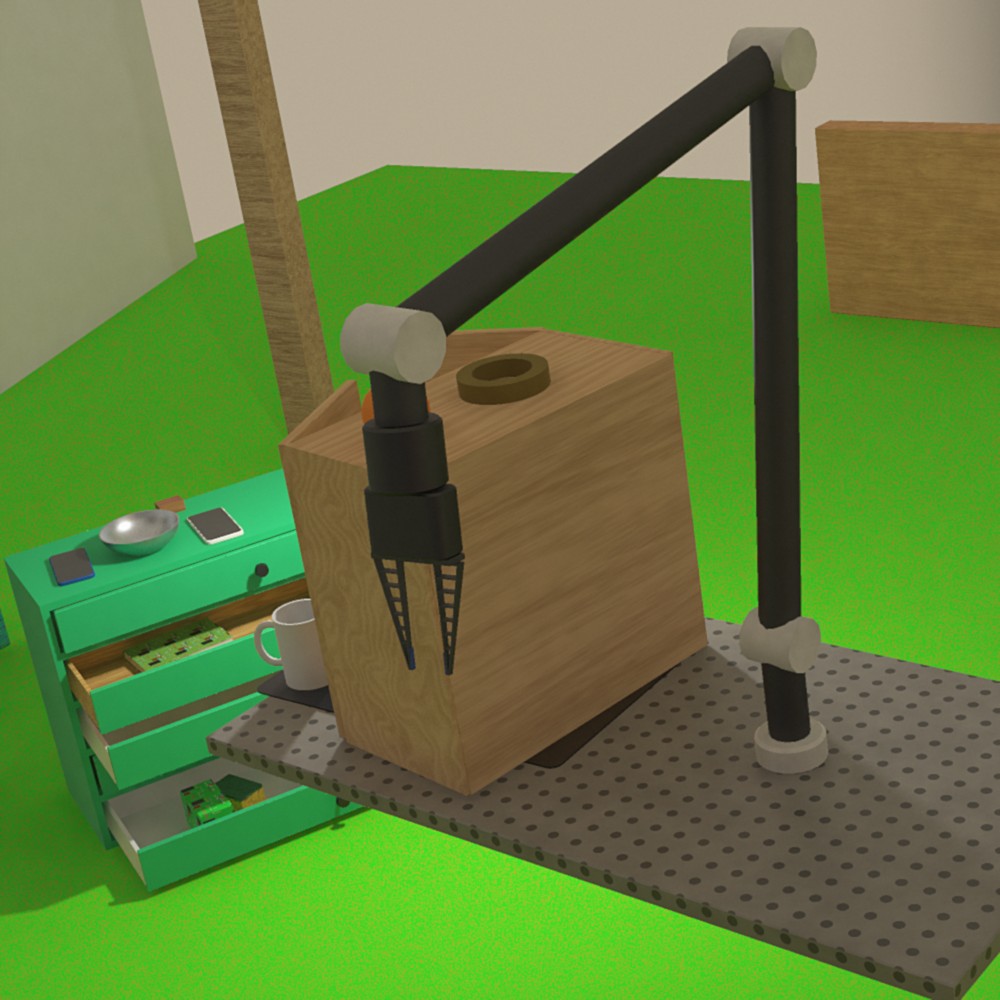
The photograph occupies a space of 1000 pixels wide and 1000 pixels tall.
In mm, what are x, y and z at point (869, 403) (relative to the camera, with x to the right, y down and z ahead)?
(1001, -261, 5138)

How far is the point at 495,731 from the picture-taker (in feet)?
7.429

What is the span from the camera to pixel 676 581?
8.017 ft

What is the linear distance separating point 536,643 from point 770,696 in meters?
0.291

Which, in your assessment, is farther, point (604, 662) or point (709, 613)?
point (709, 613)

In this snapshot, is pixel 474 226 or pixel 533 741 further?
pixel 474 226

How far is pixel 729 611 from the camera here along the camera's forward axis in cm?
414.4

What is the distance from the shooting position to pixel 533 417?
2220 millimetres

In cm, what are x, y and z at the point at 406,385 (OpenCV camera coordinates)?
(-8.2, -10.0, 166.2)

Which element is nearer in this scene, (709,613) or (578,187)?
(578,187)

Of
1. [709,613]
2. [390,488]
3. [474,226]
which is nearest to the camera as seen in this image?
[390,488]

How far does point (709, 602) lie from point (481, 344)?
1.770 metres

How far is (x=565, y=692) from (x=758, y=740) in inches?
10.12

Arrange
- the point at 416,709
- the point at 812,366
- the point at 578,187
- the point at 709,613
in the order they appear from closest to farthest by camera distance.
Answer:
1. the point at 578,187
2. the point at 416,709
3. the point at 709,613
4. the point at 812,366

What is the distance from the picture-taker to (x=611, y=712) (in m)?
2.386

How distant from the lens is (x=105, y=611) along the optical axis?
346.9 cm

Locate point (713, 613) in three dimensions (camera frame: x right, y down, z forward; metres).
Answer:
(0.467, 0.248, 4.146)

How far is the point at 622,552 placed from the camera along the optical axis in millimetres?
2360

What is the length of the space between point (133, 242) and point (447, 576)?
5.772 metres

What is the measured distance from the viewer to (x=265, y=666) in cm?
347.9

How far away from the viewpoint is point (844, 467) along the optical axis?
4.768 metres

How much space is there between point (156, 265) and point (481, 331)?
5.057 m

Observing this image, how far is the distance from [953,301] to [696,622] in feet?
11.024
